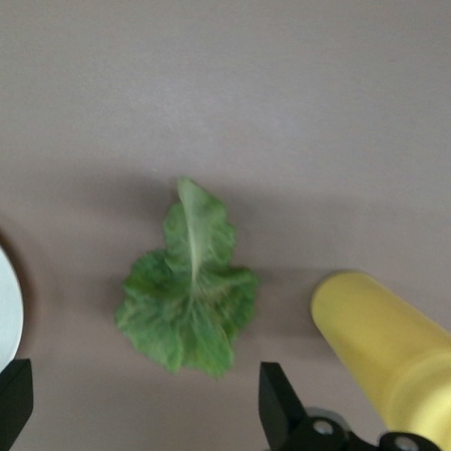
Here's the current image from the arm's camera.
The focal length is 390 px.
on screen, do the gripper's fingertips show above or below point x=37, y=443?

above

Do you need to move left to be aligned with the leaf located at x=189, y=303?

nope

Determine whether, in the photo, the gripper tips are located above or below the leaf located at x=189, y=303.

below

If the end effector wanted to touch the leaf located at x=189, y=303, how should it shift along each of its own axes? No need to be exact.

0.02 m to the right, 0.02 m down, 0.16 m forward

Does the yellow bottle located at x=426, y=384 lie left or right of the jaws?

right

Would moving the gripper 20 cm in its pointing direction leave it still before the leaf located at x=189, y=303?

nope

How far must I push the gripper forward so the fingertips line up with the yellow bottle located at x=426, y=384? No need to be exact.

about 0.02 m

